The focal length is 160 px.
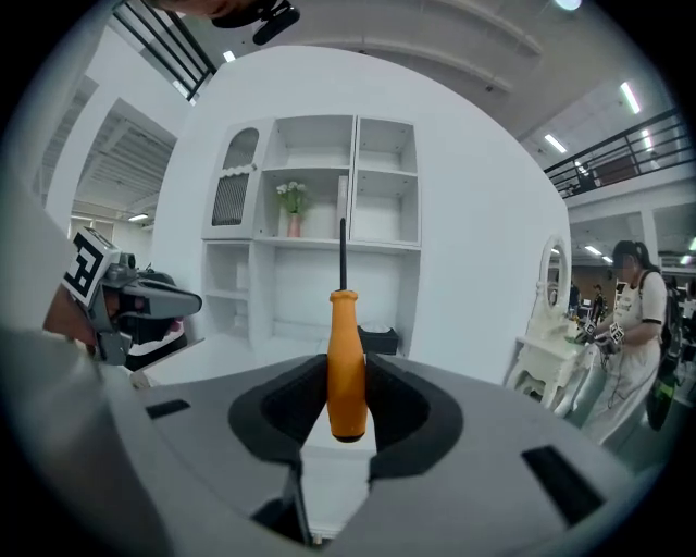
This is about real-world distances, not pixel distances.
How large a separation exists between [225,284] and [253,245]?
0.365m

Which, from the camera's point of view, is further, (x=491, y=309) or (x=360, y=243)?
(x=491, y=309)

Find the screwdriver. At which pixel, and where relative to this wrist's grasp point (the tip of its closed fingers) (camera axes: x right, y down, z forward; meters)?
[348, 366], offset (0.008, 0.006, -0.006)

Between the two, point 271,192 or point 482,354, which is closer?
point 271,192

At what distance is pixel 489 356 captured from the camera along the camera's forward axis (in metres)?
0.863

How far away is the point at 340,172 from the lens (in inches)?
24.84

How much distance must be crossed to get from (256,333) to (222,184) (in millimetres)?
722

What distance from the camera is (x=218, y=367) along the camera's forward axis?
0.488 m

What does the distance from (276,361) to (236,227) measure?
1.938 ft

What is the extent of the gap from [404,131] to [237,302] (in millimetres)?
1330

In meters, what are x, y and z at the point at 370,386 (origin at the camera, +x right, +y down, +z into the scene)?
(0.015, 0.072, 0.095)

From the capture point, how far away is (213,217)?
2.011 feet

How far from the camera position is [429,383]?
63 millimetres

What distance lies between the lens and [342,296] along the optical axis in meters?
0.117

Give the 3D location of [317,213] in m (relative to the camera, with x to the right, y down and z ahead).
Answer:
(-0.163, -0.339, 0.847)

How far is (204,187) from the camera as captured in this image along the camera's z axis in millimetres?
846

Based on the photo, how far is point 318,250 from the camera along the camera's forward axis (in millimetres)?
865

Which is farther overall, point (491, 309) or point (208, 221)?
point (491, 309)
